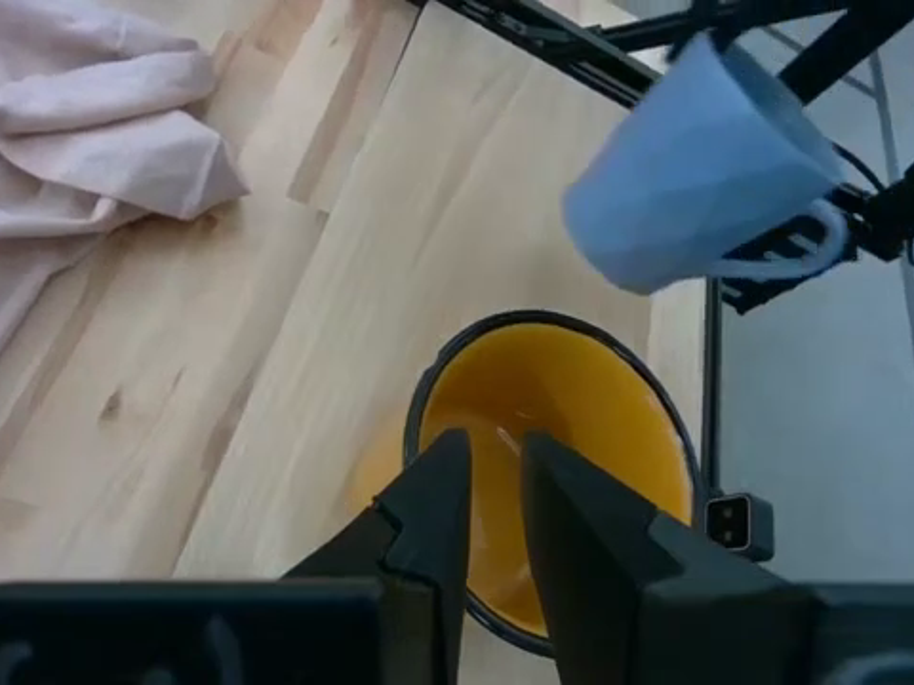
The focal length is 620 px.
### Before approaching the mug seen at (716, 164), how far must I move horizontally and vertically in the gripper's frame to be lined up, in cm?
Right: 10.2 cm, then up: 4.1 cm.

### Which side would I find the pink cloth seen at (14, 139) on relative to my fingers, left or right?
Left.

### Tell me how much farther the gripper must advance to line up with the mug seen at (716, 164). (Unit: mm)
166 mm.

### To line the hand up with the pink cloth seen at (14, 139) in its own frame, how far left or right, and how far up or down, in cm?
Left: 28.1 cm, then up: 4.8 cm.

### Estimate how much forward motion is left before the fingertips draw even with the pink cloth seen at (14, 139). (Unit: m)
0.310 m.

